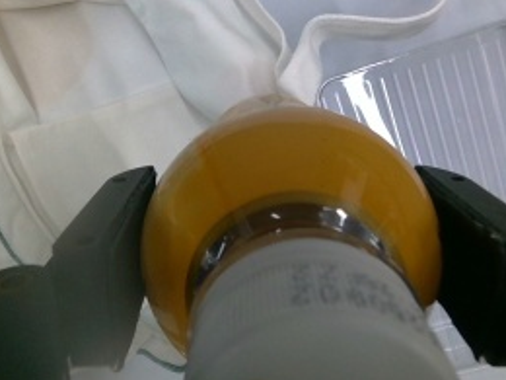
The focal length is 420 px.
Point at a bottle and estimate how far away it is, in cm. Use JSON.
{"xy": [292, 244], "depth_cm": 6.5}
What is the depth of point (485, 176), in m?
0.307
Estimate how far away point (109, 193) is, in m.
0.092
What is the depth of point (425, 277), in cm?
8.1
